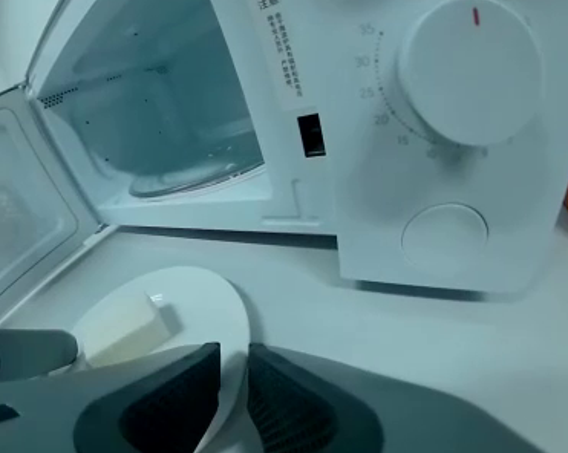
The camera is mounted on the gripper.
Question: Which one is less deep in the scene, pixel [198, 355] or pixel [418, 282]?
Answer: pixel [198, 355]

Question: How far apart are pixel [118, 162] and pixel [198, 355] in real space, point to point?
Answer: 35.1 cm

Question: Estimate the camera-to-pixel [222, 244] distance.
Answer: 20.6 cm

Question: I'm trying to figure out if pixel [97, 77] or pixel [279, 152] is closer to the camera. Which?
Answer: pixel [279, 152]

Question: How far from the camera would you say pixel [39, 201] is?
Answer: 19.4 cm

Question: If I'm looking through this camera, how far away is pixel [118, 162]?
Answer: 30.4 cm

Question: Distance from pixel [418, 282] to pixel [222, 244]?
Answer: 15.6 cm

